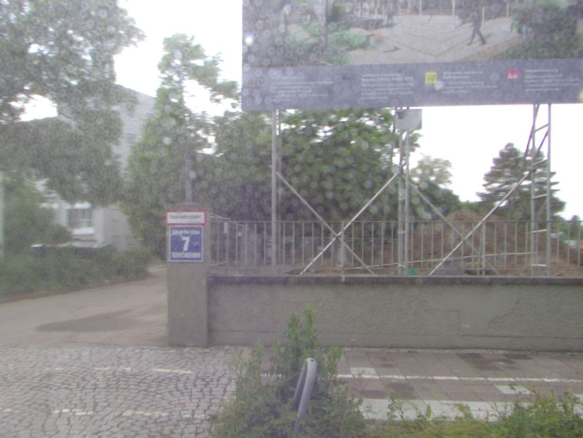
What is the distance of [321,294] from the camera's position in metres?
7.75

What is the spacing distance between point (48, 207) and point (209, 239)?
52.2 m

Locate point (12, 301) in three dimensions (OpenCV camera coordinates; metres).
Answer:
(-7.07, 1.99, 13.13)

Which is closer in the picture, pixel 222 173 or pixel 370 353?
pixel 370 353

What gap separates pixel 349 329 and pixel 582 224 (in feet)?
11.2

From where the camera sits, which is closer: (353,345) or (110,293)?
(353,345)

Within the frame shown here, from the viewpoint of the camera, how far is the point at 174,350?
24.2ft

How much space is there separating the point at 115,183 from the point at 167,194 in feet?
45.1

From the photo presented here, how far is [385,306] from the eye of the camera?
7.72 metres

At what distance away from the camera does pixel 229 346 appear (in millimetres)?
7690

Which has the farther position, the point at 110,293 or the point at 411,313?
the point at 110,293

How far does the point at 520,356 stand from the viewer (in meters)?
7.40

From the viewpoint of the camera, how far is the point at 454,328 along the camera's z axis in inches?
303

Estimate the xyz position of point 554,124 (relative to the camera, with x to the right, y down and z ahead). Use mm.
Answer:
(3791, -1302, 8474)

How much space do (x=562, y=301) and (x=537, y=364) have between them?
1133 millimetres

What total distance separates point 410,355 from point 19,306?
941 cm

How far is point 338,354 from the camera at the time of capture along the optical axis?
731cm

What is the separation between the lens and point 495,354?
7509mm

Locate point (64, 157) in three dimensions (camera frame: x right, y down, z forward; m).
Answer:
(-7.61, -1.98, 17.81)

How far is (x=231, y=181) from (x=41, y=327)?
98.1ft

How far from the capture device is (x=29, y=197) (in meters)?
50.9

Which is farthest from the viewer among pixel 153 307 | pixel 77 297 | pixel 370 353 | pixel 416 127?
pixel 77 297

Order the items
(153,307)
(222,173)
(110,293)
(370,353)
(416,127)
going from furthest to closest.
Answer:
1. (222,173)
2. (110,293)
3. (153,307)
4. (416,127)
5. (370,353)
